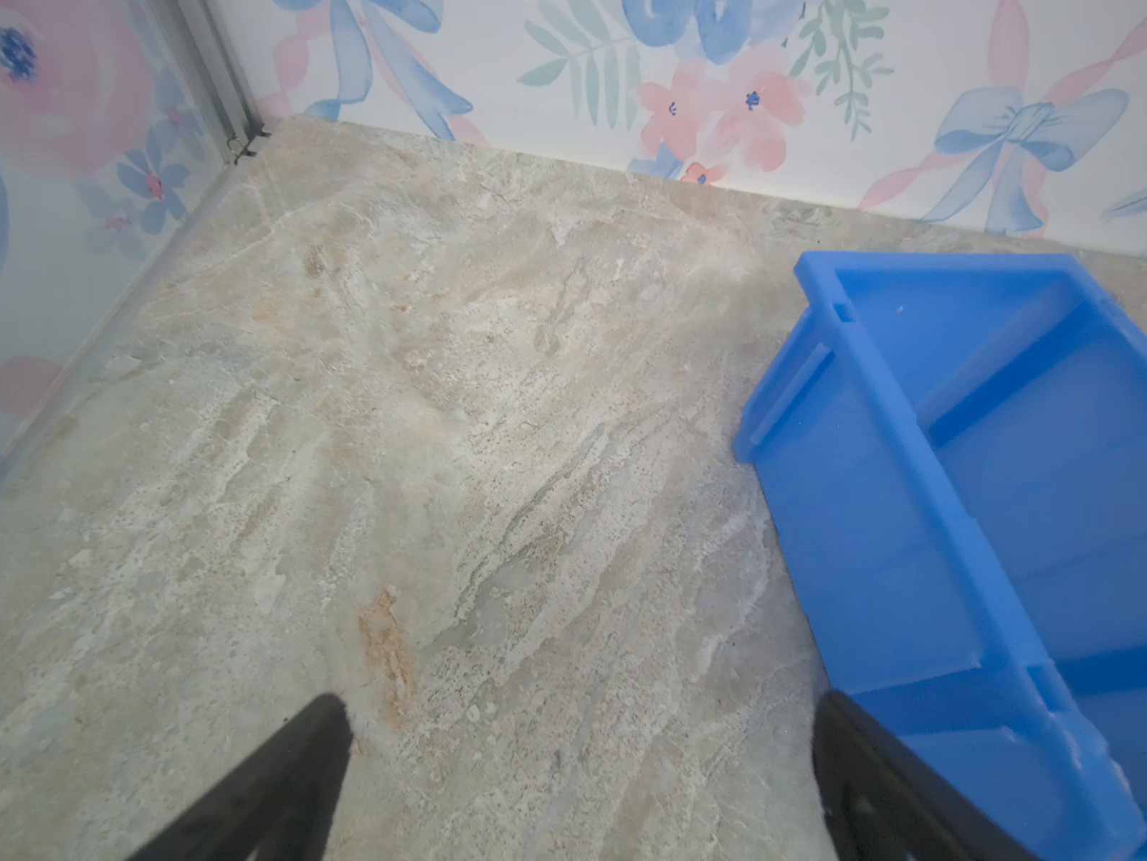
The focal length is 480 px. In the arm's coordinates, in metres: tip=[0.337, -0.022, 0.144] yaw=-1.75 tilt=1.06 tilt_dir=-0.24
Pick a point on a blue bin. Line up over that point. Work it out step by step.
Blue bin: at (1024, 509)
Going straight down, the gripper lands at: (544, 756)
Offset right in the image ~ 0.256 m
Offset up in the image ~ 0.103 m
Image right, in the arm's axes = (cos(yaw), sin(yaw)) = (cos(-1.75), sin(-1.75)) = (-0.178, -0.984)
Image up, in the arm's axes = (-sin(yaw), cos(yaw)) = (0.984, -0.178)
Move = offset right * image right + offset up * image up = 0.256 * (-0.178, -0.984) + 0.103 * (0.984, -0.178) = (0.056, -0.270) m
Target = tip + move = (0.337, -0.022) + (0.056, -0.270) = (0.393, -0.292) m
Distance to move = sqrt(0.056**2 + (-0.270)**2) = 0.276 m
Lined up to begin with (within 0.02 m)? 0.276 >= 0.02, so no
